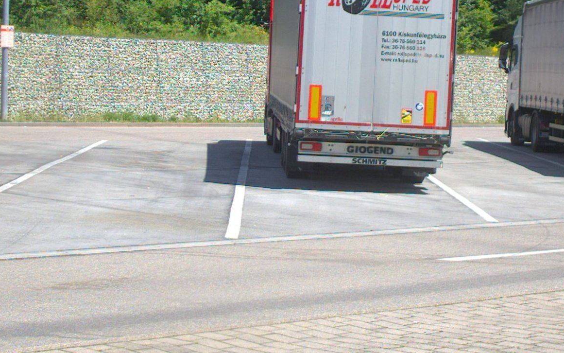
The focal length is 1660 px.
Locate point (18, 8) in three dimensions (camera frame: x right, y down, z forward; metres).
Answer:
(-8.26, -5.23, 52.00)

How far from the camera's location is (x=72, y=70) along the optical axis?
165ft

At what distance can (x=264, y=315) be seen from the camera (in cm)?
1175

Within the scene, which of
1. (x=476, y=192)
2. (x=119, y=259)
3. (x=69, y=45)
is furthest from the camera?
(x=69, y=45)

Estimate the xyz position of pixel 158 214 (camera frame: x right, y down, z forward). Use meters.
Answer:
(-1.61, 0.49, 21.65)

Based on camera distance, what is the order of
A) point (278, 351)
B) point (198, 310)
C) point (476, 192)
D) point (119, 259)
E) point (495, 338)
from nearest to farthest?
point (278, 351), point (495, 338), point (198, 310), point (119, 259), point (476, 192)

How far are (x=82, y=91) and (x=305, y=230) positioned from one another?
3094 cm

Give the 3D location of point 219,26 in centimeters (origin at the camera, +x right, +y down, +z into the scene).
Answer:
(-219, -519, 5811)

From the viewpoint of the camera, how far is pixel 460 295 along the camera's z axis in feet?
43.1

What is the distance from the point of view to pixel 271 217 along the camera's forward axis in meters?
21.8

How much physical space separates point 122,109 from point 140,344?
4235 centimetres

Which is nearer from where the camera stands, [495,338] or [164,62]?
[495,338]

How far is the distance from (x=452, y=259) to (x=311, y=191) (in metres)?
9.67

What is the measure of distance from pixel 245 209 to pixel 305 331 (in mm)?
12735

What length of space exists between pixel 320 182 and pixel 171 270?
13238mm

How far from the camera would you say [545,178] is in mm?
31918

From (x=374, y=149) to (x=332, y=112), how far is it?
0.95 meters

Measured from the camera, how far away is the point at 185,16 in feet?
186

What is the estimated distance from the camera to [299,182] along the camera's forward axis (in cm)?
2817

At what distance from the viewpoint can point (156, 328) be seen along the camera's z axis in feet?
35.8

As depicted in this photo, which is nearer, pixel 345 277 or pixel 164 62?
pixel 345 277

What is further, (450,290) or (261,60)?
(261,60)

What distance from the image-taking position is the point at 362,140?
29.5 metres
